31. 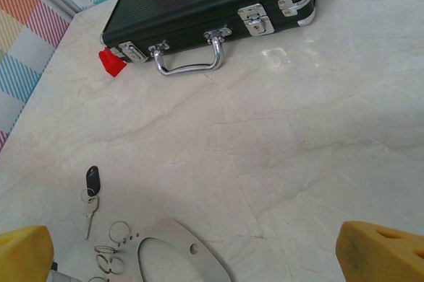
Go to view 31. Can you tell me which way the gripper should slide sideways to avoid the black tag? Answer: Right
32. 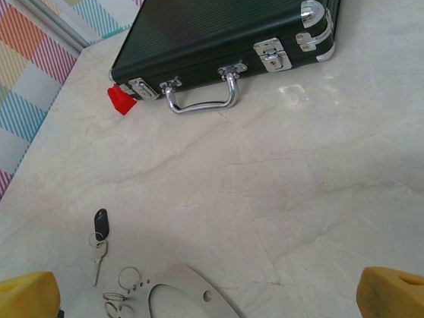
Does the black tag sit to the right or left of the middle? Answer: Left
